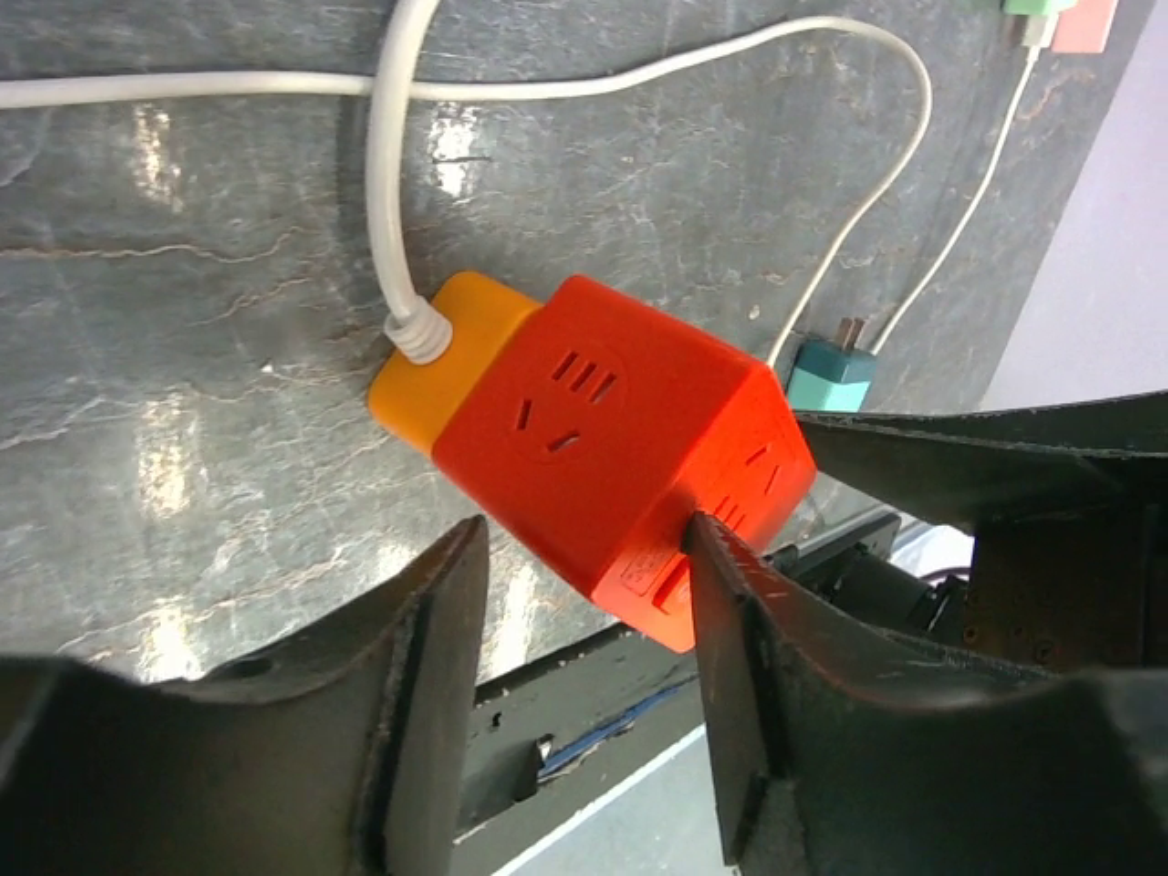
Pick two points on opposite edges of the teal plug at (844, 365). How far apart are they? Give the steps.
True size ≈ 4.1 cm
Endpoints: (794, 365), (875, 365)
Size in the image = 875 − 794 = 81 px
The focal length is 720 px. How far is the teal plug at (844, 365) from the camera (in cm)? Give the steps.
Depth = focal length × true size / size in the image = 720 × 4.1 / 81 = 36.4 cm
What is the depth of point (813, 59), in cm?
26.7
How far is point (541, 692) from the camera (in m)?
0.31
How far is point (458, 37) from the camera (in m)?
0.17
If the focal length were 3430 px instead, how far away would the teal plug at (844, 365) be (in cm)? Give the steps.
Depth = focal length × true size / size in the image = 3430 × 4.1 / 81 = 173.6 cm
